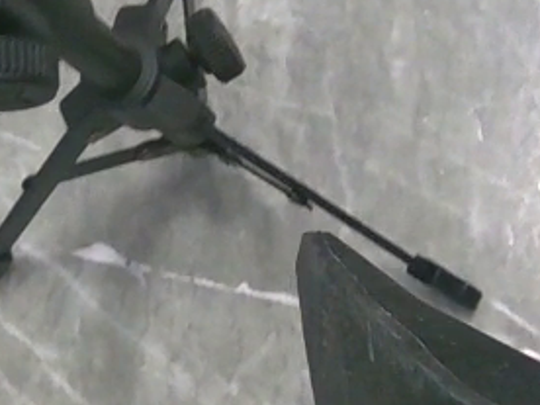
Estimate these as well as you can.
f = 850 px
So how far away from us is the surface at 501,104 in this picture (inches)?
It's 11.5 inches away.
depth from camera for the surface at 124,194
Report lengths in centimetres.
That's 31.3 centimetres.
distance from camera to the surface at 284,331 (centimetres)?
Roughly 29.3 centimetres from the viewpoint.
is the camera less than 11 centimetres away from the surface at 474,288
no
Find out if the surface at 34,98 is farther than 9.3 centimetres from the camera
yes
